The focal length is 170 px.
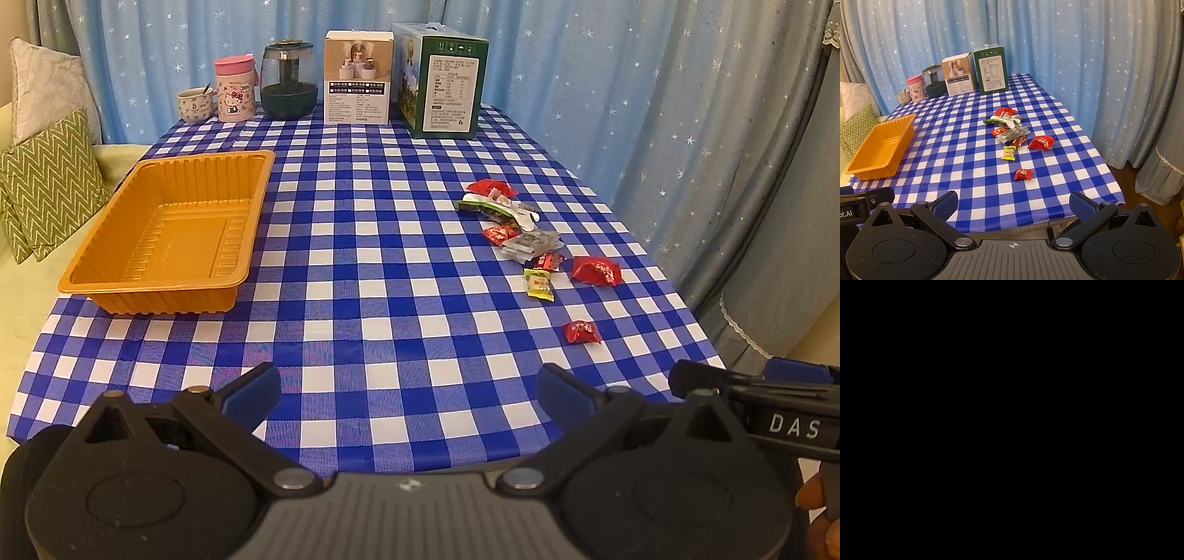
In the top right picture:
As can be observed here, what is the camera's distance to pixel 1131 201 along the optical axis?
38.96 inches

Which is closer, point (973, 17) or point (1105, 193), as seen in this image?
point (1105, 193)

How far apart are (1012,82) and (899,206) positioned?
2.411 ft

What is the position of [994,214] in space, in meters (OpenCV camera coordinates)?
(-0.031, 0.132, 0.287)

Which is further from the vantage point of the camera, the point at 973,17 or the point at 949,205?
the point at 973,17

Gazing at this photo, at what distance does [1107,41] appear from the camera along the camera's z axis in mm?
769

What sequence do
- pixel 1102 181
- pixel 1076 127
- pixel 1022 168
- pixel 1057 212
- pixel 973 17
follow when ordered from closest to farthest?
pixel 1057 212 < pixel 1102 181 < pixel 1022 168 < pixel 1076 127 < pixel 973 17

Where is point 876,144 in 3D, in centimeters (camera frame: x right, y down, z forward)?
(-51.3, 0.8, 50.2)

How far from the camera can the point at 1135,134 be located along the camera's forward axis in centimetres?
100.5

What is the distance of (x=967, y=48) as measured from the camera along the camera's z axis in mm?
956

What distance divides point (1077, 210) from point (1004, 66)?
2.219 ft

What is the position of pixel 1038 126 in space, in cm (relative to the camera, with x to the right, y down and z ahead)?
(7.9, -4.2, 50.4)

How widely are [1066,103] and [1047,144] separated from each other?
0.779m

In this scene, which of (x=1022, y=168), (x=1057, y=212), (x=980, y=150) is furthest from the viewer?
(x=980, y=150)

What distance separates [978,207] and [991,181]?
2.68 inches

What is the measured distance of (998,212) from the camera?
290 millimetres

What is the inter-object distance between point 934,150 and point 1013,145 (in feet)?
0.759

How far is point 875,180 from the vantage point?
0.380 meters

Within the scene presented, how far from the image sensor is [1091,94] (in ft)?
3.394

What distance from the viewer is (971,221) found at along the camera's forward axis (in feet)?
0.907

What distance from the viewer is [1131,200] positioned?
3.261 ft

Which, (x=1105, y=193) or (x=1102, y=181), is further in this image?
(x=1102, y=181)

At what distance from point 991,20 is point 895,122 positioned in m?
0.738
